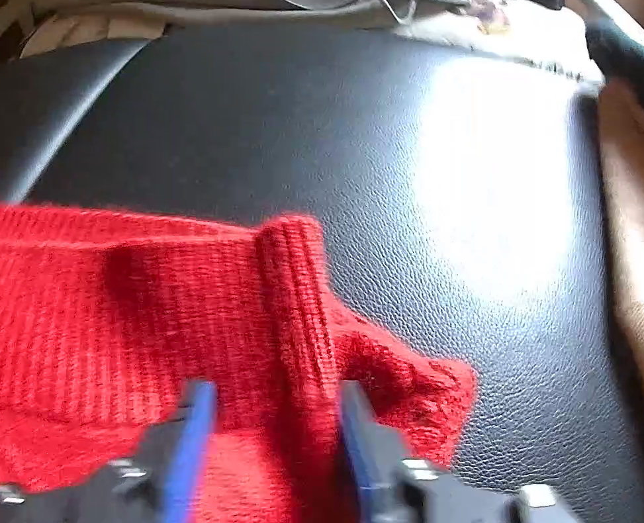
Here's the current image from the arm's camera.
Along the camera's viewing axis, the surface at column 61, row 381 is 12cm out.
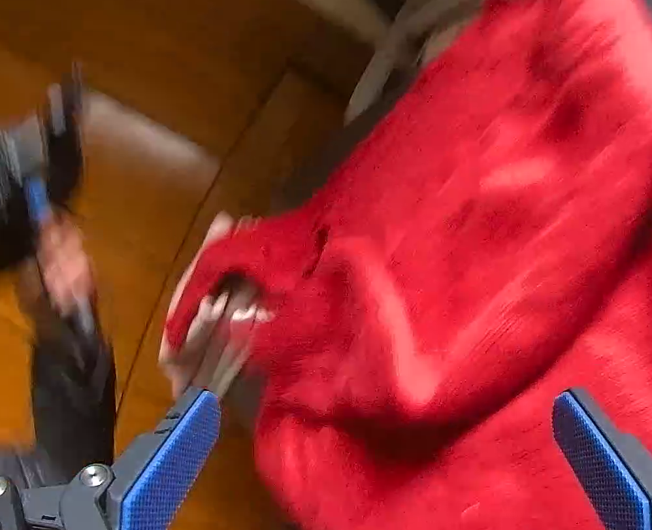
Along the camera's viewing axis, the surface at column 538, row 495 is 11cm out.
